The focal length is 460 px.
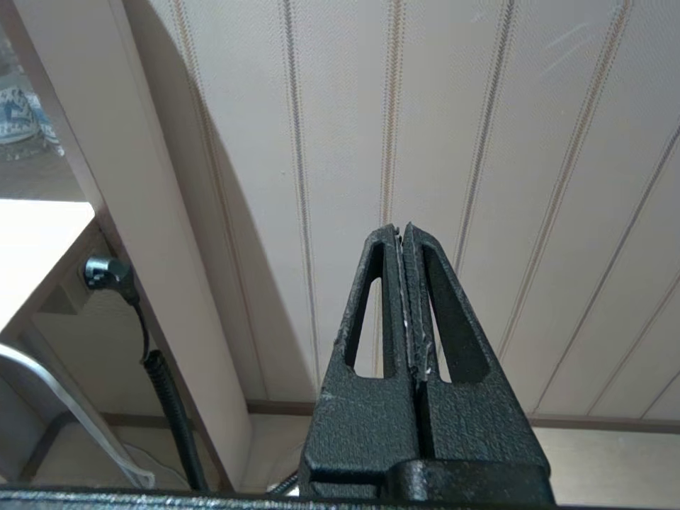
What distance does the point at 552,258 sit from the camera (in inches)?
25.66

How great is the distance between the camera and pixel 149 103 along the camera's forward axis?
1.801ft

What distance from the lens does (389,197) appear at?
0.63 metres

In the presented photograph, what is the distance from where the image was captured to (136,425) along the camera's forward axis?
1078 millimetres

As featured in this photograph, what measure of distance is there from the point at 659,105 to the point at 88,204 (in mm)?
629

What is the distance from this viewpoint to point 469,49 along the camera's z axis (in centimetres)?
48.7

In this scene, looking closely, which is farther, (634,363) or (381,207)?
(634,363)

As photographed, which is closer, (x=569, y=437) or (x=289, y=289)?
(x=289, y=289)

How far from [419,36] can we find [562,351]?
0.59m

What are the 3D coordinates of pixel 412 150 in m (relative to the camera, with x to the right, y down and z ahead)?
(0.092, -0.132, 0.574)

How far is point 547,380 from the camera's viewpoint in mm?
847

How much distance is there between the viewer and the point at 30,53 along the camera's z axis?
0.36 metres

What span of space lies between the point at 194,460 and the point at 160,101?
505mm

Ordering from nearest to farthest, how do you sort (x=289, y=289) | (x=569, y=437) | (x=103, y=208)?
(x=103, y=208) → (x=289, y=289) → (x=569, y=437)

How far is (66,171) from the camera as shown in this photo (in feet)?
1.75

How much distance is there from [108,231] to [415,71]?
37.2cm

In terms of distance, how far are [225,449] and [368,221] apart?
51.2 centimetres

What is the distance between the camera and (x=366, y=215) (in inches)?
25.66

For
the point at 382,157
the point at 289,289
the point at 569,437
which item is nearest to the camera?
the point at 382,157

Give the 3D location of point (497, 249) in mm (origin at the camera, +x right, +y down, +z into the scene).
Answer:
(231, -8, 657)

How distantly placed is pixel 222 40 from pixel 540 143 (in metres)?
0.39

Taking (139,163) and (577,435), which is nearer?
(139,163)

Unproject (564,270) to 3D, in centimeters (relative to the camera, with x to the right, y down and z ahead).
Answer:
(33.6, 2.4, 66.4)
